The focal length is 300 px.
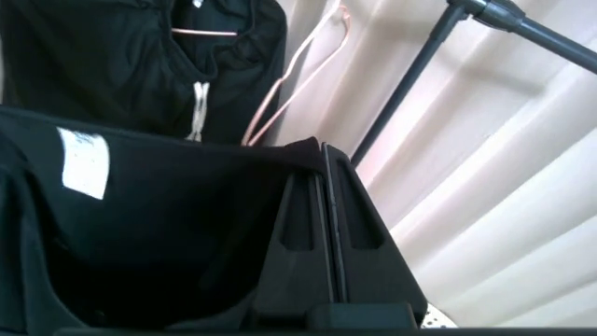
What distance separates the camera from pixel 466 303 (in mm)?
1053

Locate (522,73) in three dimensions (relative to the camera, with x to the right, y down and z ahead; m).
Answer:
(0.438, -0.182, 0.584)

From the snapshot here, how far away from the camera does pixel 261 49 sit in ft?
2.00

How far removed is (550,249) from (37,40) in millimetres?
1188

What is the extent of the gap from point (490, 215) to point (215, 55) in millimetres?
770

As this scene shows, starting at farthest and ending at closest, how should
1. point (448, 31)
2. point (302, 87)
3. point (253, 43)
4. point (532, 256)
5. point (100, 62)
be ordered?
1. point (532, 256)
2. point (302, 87)
3. point (253, 43)
4. point (100, 62)
5. point (448, 31)

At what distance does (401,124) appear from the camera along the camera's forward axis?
0.78 m

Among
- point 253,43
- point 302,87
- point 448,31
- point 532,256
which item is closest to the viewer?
point 448,31

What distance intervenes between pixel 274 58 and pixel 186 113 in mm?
231

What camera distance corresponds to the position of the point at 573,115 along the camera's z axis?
1.951 ft

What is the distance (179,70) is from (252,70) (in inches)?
7.28

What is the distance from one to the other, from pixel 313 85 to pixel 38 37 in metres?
0.50

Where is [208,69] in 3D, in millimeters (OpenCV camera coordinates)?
(-158, -173, 540)

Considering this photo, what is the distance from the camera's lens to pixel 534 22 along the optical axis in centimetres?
35.8

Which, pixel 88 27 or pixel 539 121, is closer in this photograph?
pixel 88 27

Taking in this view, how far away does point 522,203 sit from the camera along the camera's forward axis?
2.441 feet

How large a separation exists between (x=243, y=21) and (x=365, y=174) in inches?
21.00

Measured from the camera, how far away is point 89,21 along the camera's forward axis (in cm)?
42.1

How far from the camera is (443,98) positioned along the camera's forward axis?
0.70m

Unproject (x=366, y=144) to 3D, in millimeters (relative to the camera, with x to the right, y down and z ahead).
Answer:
(120, -40, 528)

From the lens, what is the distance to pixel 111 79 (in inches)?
18.40

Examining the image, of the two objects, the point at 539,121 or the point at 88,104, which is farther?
the point at 539,121

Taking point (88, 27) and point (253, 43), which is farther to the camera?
point (253, 43)
